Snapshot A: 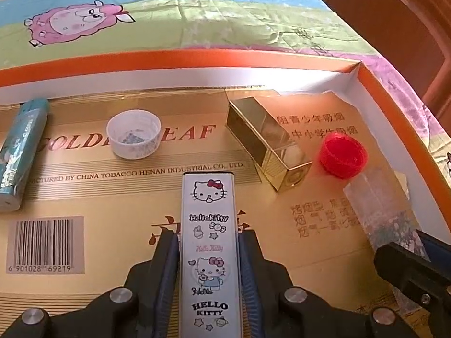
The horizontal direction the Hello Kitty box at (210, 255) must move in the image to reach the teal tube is left.
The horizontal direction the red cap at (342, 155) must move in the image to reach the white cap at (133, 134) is left.
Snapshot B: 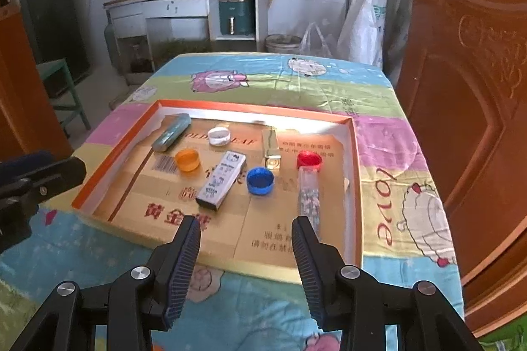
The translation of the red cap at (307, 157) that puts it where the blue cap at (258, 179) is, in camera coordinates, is 6.1 cm to the left, 2.3 cm down and 2.1 cm back.
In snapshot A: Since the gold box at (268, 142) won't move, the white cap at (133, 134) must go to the right in the image to meet it.
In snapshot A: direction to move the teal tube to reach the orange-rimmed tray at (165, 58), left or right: right
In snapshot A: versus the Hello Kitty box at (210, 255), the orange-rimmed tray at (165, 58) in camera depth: farther
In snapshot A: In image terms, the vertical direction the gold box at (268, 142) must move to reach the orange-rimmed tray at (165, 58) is up.
